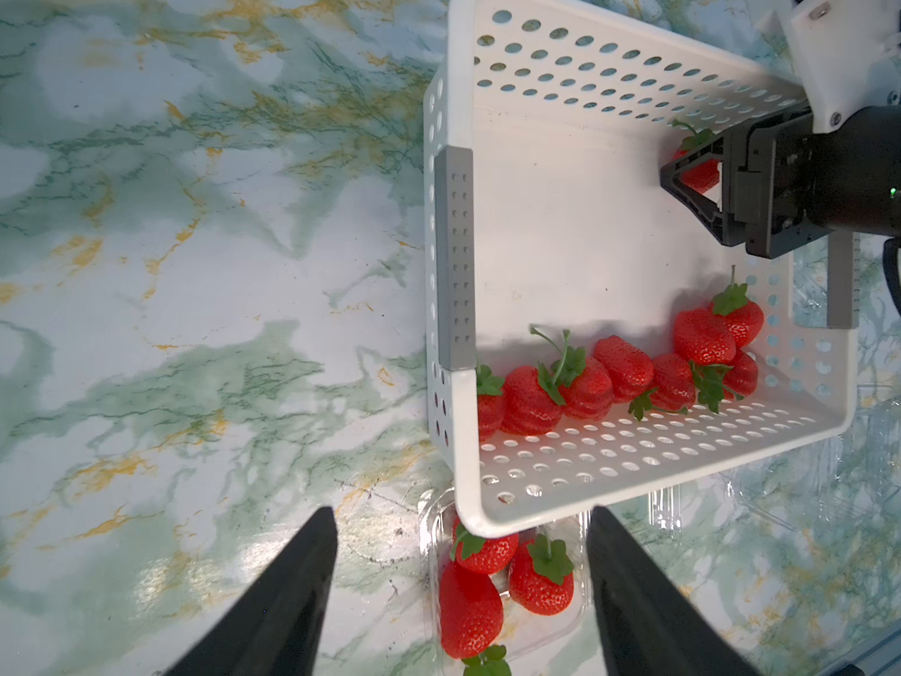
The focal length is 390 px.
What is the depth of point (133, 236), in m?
0.176
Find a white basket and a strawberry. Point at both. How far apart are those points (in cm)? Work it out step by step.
White basket: at (565, 166), depth ~ 26.6 cm
Strawberry: at (542, 568), depth ~ 23.3 cm
Difference across the image ~ 23.8 cm
Depth difference = 26.6 - 23.3 = 3.3 cm
Straight-line distance = sqrt(difference across the image**2 + depth difference**2) = sqrt(23.8**2 + 3.3**2) = 24.0 cm
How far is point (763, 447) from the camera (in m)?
0.229
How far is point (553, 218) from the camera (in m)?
0.263
